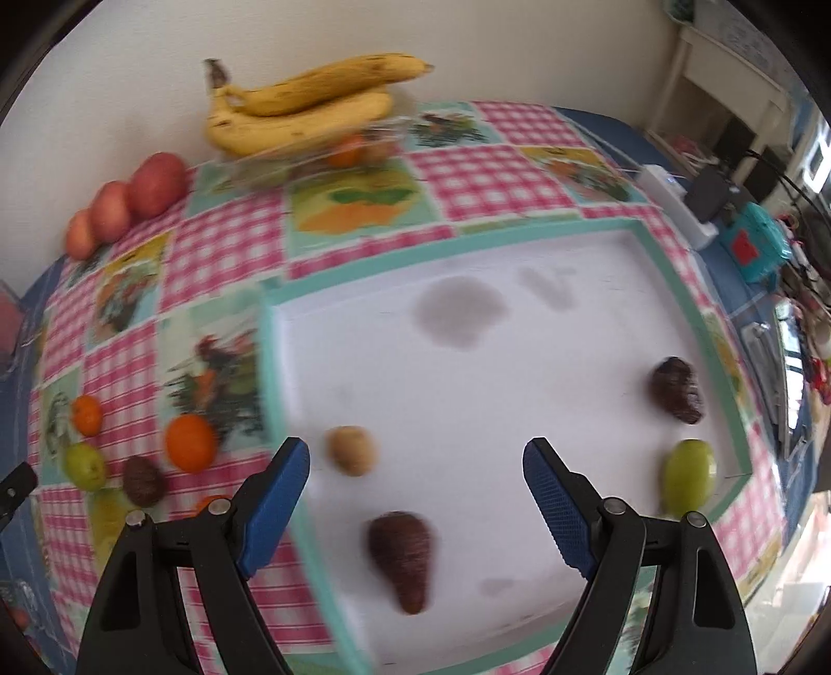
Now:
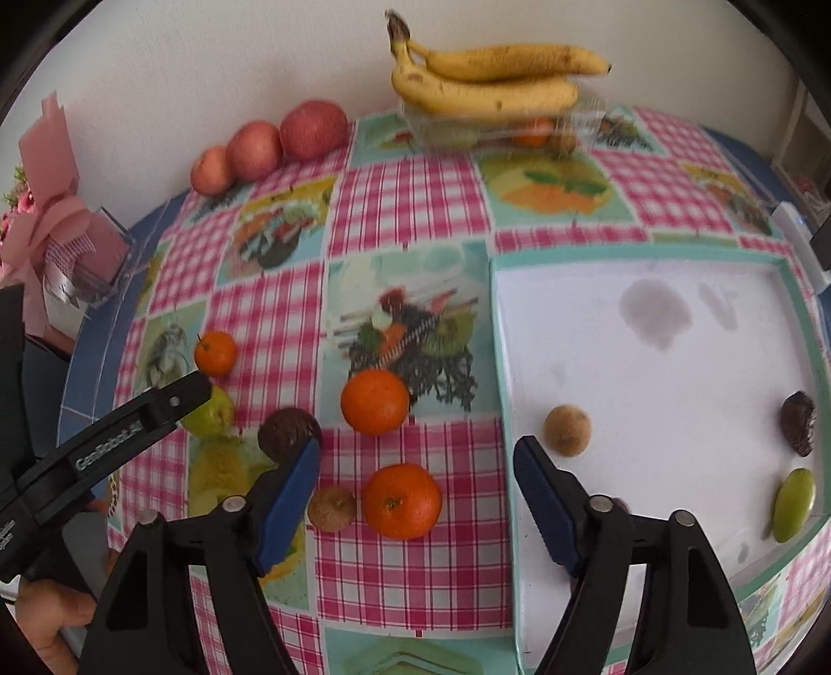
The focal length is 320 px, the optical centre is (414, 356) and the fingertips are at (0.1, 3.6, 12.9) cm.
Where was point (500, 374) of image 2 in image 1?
[273, 407]
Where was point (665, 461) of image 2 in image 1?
[478, 465]
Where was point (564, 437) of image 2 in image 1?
[341, 459]
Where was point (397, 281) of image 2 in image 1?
[209, 328]
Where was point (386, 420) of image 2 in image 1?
[194, 460]
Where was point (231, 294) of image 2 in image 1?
[96, 358]
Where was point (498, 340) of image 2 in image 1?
[273, 374]
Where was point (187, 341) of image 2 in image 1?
[71, 406]
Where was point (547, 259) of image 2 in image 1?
[325, 283]
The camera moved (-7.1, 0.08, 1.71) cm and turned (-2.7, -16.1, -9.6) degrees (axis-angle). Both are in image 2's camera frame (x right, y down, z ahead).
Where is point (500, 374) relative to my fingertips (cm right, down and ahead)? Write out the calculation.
In image 1: (273, 407)
Lens distortion: too large to triangulate
Depth ≈ 14.2 cm
Right of the camera ≈ 4.0 cm
Down from the camera ≈ 0.8 cm
Offset = (right, down, depth) - fingertips = (4.0, 0.8, 14.2) - (0.1, 3.6, 12.9) = (3.9, -2.8, 1.3) cm
If I closed now, would that point be between the fingertips? no
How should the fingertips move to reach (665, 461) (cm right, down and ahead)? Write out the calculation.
In image 1: (478, 465)
Lens distortion: too large to triangulate
Depth ≈ 13.2 cm
Right of the camera ≈ 14.2 cm
Down from the camera ≈ 5.9 cm
Offset = (right, down, depth) - fingertips = (14.2, 5.9, 13.2) - (0.1, 3.6, 12.9) = (14.1, 2.3, 0.3) cm
If I closed now, would that point be between the fingertips? no
